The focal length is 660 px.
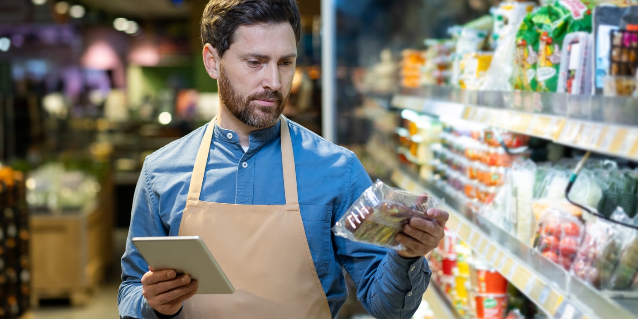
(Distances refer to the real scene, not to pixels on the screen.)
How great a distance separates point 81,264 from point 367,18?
2.92 meters

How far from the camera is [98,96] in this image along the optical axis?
420 inches

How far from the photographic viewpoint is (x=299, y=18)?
163 centimetres

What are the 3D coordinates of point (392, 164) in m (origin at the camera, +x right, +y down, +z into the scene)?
(0.40, 0.03, 3.68)

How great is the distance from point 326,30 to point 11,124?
4823mm

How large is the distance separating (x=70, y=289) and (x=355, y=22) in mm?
3027

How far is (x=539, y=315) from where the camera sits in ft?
6.97

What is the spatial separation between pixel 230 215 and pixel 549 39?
0.91 m

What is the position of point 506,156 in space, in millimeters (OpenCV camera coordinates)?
(628, -8, 2219)

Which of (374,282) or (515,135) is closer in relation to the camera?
(374,282)

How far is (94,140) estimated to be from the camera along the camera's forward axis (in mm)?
8922

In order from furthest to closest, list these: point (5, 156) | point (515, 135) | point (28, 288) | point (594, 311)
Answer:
point (5, 156) → point (28, 288) → point (515, 135) → point (594, 311)

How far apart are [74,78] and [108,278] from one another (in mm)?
5972

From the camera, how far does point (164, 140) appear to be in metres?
8.49

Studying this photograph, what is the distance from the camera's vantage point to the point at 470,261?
2.38m

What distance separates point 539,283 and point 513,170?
52 centimetres

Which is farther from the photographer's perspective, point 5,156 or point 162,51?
point 162,51

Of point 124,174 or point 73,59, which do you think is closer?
point 124,174

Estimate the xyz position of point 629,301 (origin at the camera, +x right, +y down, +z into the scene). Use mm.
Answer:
(593, 271, 1269)

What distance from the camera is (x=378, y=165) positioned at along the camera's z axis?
4.04 m

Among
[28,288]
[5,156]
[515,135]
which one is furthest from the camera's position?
[5,156]

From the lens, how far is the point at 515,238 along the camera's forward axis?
1.81 meters

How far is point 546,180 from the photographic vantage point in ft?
6.22
